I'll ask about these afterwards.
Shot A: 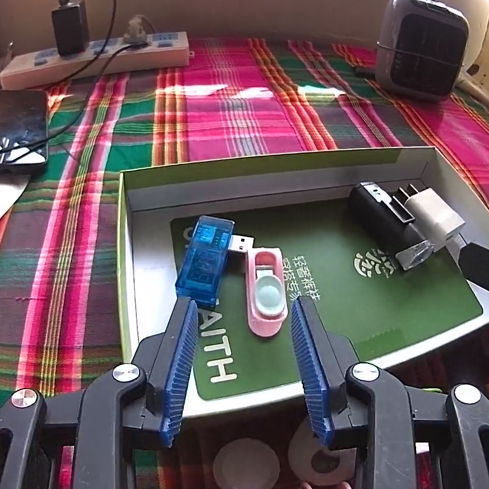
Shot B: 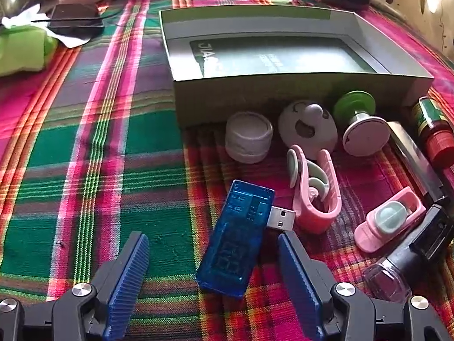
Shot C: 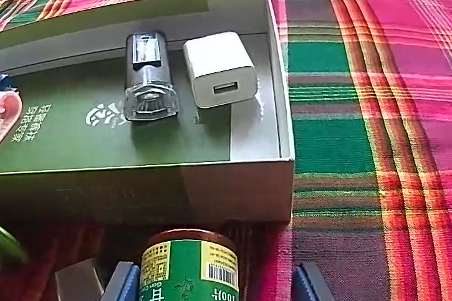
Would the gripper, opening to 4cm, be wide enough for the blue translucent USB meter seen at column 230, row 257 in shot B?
Yes.

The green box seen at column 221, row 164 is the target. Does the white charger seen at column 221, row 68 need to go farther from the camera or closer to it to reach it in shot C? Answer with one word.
Closer.

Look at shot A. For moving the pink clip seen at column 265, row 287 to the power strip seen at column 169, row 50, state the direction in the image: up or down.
Up.

